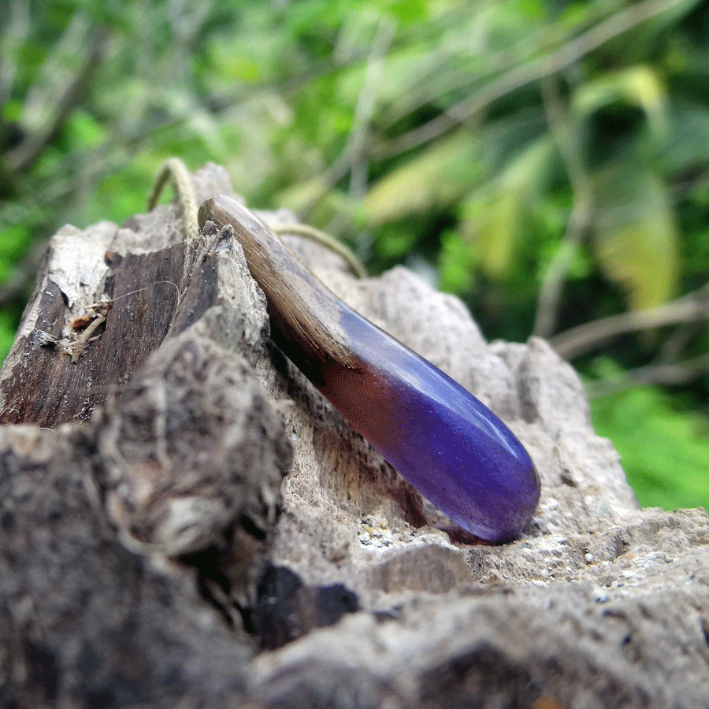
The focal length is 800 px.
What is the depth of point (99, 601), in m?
0.06
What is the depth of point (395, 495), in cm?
8.3
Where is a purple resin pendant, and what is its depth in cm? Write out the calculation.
Position in the image: (391, 392)
Edge pixels: (202, 206), (524, 525)
Apparent size = sqrt((524 - 202)^2 + (525 - 206)^2) = 453 px
True size ≈ 4.5 cm
Depth = focal length * true size / apparent size = 800 * 4.5 / 453 = 7.9 cm
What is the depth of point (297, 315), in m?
0.08
